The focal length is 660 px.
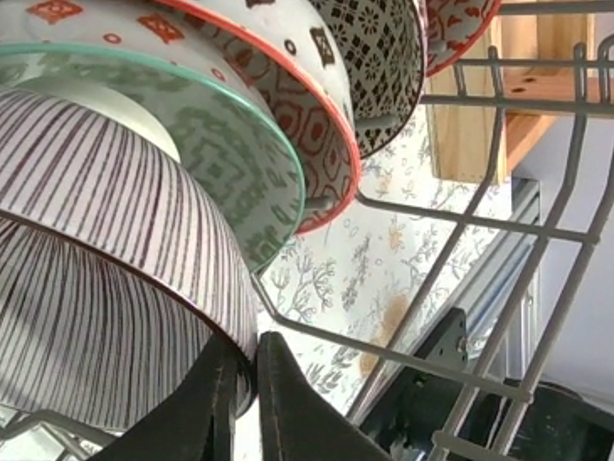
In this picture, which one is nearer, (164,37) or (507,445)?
(164,37)

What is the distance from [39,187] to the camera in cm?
9.9

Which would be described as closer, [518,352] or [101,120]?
[101,120]

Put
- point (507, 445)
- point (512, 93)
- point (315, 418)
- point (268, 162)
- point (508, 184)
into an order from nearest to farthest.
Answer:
point (315, 418), point (268, 162), point (507, 445), point (512, 93), point (508, 184)

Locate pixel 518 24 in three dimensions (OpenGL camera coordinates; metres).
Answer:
(0.188, 0.184, -0.600)

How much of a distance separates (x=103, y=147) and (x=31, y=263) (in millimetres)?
79

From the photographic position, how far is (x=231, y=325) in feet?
0.39

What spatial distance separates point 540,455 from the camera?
17.21 inches

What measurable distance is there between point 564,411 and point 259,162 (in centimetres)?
35.7

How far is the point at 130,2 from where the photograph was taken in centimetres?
14.1

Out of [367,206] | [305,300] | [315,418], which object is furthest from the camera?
[367,206]

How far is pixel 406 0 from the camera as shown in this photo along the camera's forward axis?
179 millimetres

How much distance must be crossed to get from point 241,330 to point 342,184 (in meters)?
0.07

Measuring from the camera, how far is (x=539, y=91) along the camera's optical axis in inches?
22.27

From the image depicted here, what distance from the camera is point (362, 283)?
459 mm

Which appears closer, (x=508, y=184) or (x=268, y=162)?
(x=268, y=162)

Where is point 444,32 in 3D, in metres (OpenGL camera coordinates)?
(0.051, 0.073, -0.248)

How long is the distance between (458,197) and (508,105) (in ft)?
0.73

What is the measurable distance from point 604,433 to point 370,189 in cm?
22.6

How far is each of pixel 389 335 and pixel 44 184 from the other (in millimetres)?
428

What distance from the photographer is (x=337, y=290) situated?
0.43 metres

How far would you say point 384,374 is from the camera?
512 mm

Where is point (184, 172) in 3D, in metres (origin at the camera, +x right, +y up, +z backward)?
(-0.025, 0.012, -0.130)
